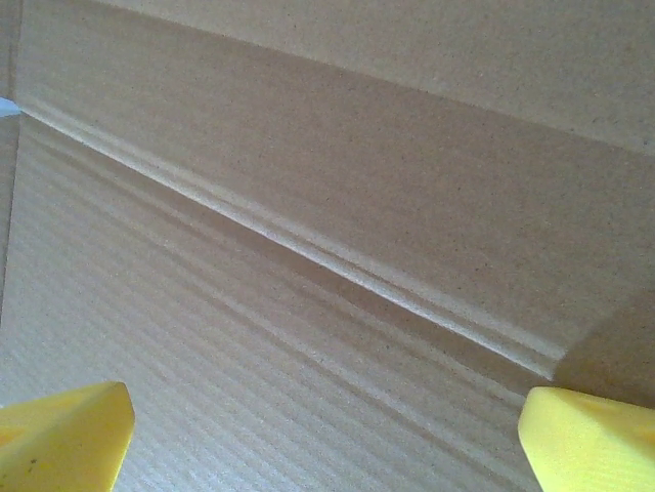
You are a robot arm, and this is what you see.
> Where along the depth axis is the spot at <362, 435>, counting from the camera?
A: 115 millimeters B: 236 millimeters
A
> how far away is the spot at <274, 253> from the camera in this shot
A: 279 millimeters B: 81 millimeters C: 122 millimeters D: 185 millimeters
C
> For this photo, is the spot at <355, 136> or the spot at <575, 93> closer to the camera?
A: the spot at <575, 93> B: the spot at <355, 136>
A
